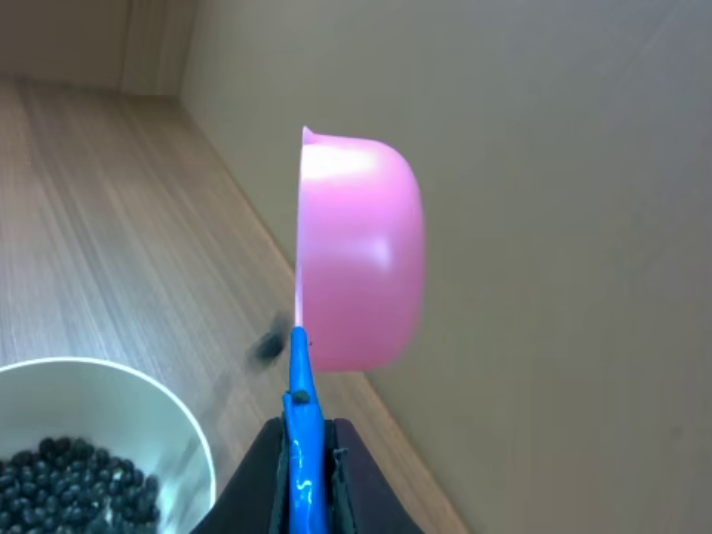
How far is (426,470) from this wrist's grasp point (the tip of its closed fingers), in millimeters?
408

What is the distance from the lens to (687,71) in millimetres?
294

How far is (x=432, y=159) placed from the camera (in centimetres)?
44.3

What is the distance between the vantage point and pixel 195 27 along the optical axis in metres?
0.810

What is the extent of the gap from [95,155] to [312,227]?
0.646 meters

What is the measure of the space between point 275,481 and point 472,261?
0.370 m

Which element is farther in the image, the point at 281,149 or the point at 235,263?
the point at 281,149

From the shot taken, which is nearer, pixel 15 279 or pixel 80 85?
pixel 15 279

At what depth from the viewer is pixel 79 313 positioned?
44.0 centimetres

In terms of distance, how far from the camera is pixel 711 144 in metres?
0.288

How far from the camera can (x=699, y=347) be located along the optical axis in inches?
11.80

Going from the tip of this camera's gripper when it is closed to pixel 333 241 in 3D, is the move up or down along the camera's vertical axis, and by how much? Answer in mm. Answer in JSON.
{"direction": "up", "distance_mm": 42}

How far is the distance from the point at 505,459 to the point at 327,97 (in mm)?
411

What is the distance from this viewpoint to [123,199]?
599mm

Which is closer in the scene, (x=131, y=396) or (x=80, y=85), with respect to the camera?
(x=131, y=396)

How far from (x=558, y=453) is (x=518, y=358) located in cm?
7.3

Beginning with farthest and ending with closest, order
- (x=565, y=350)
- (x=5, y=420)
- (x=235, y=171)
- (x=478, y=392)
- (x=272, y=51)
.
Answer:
(x=235, y=171) > (x=272, y=51) > (x=478, y=392) > (x=565, y=350) > (x=5, y=420)

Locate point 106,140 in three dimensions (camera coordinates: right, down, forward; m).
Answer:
(-0.378, -0.192, 0.692)

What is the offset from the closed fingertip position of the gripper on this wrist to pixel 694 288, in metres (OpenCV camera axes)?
(0.206, -0.022, 0.204)

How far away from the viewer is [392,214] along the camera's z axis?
139 mm

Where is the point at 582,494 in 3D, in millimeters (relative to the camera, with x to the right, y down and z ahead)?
(161, 164, 360)

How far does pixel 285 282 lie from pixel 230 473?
26.3 cm

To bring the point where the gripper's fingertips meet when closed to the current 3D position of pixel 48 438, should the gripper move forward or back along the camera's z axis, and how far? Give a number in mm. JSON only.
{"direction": "forward", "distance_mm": 201}

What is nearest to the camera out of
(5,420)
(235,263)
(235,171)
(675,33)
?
(5,420)

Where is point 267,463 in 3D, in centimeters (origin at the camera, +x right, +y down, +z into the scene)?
(-1.3, 2.9, 7.1)

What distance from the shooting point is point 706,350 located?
11.67 inches

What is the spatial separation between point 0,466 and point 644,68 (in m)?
0.468
